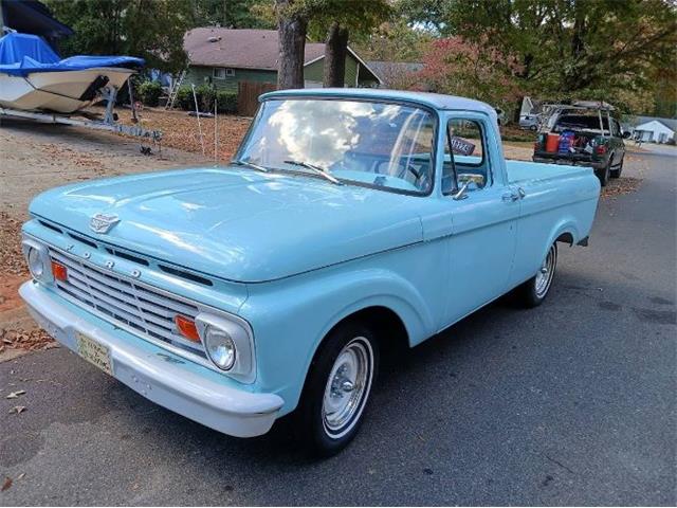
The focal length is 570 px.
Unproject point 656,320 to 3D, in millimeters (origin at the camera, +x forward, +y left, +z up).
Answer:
(5535, -3067, -638)

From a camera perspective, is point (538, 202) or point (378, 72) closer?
point (538, 202)

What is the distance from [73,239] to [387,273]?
5.53 feet

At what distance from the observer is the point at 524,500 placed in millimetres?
2824

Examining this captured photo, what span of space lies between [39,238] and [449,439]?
2.60 meters

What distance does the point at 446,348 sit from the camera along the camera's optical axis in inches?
179

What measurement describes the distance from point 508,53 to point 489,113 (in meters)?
11.9

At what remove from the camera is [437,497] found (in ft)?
9.15

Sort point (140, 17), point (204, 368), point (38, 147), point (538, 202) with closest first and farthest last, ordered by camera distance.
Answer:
point (204, 368) < point (538, 202) < point (38, 147) < point (140, 17)

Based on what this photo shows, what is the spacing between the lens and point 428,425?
3.42 m

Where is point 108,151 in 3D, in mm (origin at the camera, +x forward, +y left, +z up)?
(12219, 4900, 2174)

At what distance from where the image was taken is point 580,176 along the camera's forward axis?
5727 mm

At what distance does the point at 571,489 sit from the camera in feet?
9.59

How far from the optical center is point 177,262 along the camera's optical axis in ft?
8.21

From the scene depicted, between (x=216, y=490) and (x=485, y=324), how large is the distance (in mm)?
3079

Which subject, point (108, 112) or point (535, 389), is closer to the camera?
point (535, 389)

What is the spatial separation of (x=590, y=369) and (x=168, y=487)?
10.4 feet

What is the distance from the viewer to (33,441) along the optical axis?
120 inches

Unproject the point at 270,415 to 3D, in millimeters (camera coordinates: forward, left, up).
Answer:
(2422, 288, -681)

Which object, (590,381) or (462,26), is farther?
(462,26)

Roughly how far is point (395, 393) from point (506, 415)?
2.33 feet

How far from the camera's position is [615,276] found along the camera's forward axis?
7.01 m

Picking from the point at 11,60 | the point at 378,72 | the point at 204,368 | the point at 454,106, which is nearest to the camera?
the point at 204,368
